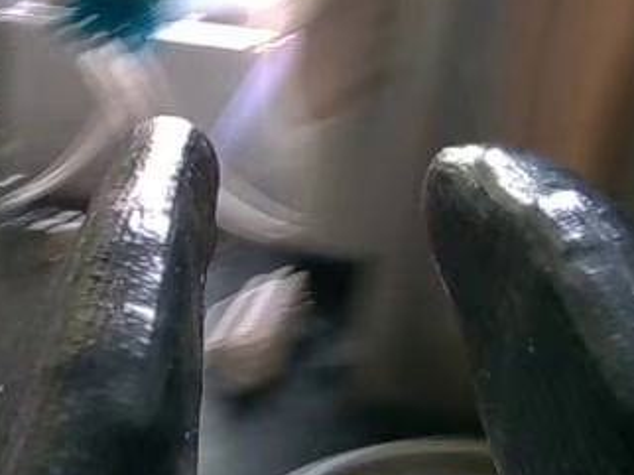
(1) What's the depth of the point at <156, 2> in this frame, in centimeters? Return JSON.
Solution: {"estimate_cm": 38.7}
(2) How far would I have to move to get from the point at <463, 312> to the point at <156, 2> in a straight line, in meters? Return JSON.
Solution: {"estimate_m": 0.332}
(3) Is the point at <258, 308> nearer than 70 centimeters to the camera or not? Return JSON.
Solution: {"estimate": true}
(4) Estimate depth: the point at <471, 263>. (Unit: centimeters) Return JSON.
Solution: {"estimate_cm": 9.0}
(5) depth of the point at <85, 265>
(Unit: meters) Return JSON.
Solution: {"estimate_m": 0.065}
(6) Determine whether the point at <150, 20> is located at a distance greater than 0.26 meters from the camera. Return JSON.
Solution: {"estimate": true}
